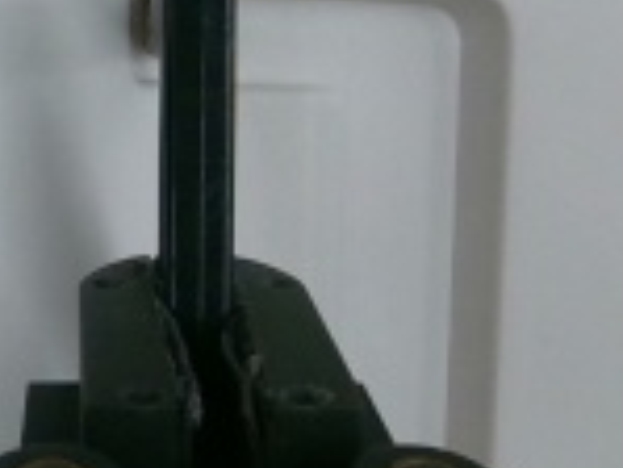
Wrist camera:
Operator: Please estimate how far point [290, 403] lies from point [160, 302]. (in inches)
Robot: 0.9
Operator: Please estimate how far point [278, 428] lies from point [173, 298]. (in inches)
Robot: 0.9
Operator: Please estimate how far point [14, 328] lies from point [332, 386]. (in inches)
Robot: 4.0
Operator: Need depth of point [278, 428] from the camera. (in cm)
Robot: 7.6
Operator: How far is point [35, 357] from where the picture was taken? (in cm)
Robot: 16.6
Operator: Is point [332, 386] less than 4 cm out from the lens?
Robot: no
